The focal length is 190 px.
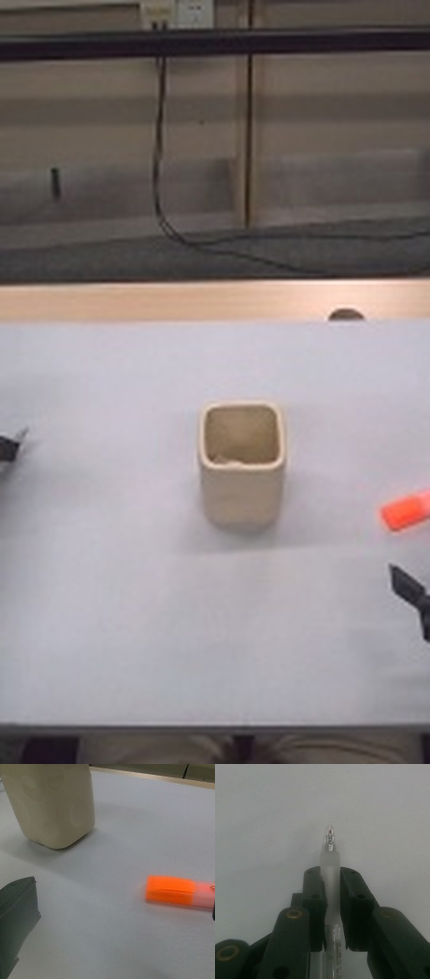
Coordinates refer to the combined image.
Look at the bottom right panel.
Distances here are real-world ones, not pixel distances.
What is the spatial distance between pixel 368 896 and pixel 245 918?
75 millimetres

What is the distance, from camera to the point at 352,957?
0.11m

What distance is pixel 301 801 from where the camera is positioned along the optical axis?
0.14 metres

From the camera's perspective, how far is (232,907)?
113 mm

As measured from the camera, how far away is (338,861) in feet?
0.33

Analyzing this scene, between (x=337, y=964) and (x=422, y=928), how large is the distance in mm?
72

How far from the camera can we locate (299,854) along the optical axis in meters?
0.13

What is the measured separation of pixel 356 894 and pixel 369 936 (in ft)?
0.06

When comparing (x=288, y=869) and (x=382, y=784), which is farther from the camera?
(x=382, y=784)

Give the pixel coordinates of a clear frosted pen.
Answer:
[331,871]

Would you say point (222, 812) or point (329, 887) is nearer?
point (329, 887)

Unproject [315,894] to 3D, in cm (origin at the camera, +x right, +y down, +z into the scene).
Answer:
(-0.3, 1.0, 8.1)

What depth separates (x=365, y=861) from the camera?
0.439ft

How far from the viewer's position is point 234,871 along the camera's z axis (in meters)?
0.12

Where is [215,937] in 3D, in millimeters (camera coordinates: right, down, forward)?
(-62, 38, 108)

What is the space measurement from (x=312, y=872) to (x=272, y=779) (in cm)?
8.3

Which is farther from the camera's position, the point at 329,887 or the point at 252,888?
the point at 252,888

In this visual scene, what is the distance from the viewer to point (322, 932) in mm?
80
